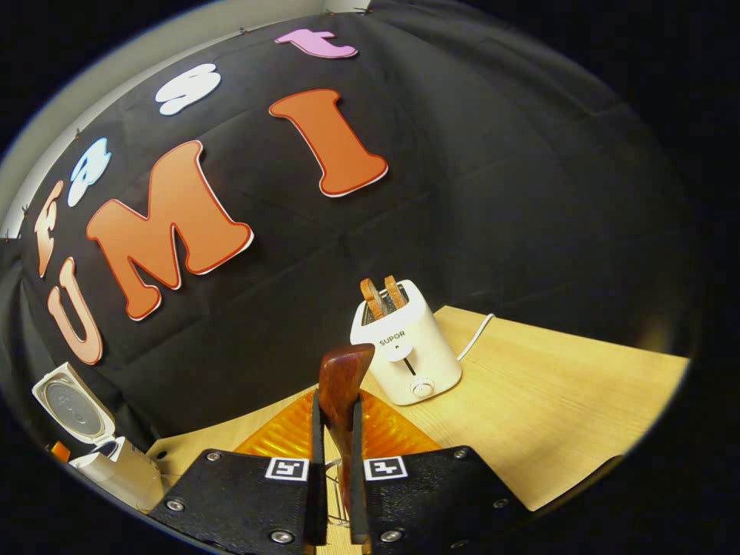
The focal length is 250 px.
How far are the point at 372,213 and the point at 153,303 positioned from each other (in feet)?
1.642

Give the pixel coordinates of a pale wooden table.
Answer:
(554, 401)

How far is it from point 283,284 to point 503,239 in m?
0.488

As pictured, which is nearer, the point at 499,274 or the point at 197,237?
the point at 197,237

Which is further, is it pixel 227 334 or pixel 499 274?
pixel 499 274

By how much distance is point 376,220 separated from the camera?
47.7 centimetres

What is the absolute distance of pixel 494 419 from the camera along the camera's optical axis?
23.9 cm

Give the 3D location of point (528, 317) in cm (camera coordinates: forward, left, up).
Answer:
(53.4, -41.2, -11.1)

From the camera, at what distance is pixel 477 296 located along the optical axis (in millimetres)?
570

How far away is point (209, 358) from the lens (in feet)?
1.380

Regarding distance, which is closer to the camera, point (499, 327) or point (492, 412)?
point (492, 412)

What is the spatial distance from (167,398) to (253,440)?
62.3 centimetres

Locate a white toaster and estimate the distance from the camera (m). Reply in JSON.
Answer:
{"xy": [406, 351], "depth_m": 0.294}

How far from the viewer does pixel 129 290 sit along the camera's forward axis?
333 millimetres

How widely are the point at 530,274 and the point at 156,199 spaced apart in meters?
0.842

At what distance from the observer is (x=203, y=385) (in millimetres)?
424

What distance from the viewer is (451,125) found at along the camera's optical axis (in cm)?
44.7

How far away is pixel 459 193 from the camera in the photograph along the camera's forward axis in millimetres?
503

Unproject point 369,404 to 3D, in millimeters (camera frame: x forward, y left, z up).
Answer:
(112, -2, -74)
